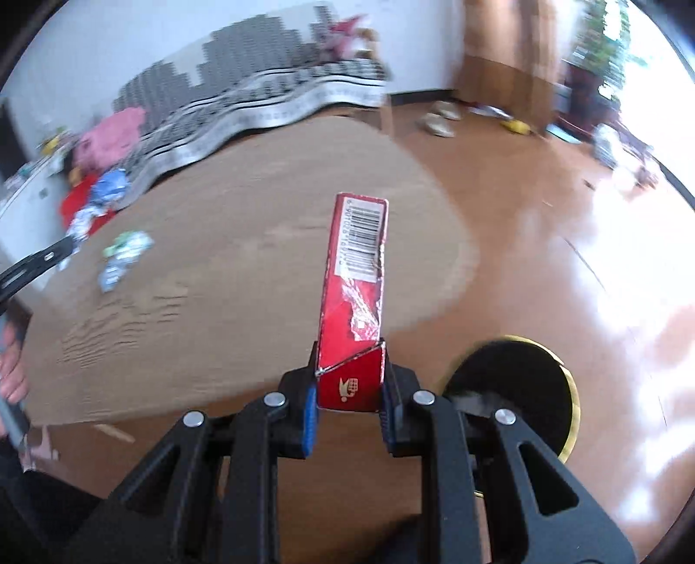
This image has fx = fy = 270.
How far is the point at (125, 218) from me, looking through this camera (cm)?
44.6 centimetres
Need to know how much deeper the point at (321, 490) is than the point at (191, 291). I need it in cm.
20.3 centimetres
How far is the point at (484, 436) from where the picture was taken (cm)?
6.2 centimetres
